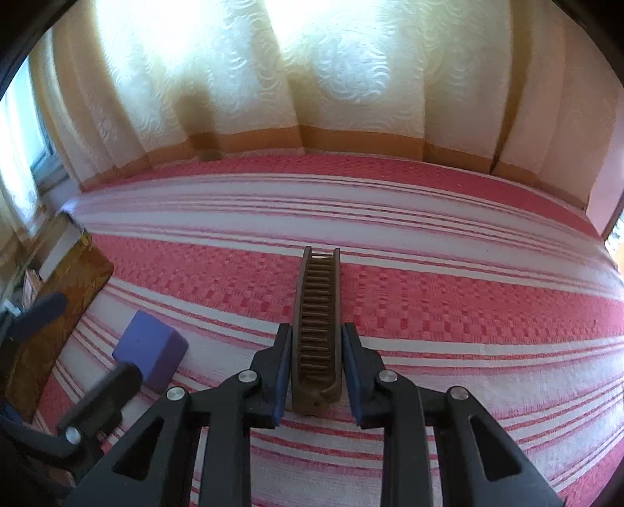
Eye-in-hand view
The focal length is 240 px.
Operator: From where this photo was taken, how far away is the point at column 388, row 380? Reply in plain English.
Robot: That's 76mm.
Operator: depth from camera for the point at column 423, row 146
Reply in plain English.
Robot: I'd estimate 247mm.
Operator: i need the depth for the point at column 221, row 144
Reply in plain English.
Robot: Roughly 286mm from the viewpoint.
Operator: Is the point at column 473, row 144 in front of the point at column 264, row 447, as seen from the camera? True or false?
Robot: false
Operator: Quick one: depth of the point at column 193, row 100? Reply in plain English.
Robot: I'd estimate 241mm.
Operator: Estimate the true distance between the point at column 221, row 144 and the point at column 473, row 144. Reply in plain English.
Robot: About 337mm.
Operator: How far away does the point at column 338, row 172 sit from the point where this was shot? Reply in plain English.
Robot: Estimated at 244mm.
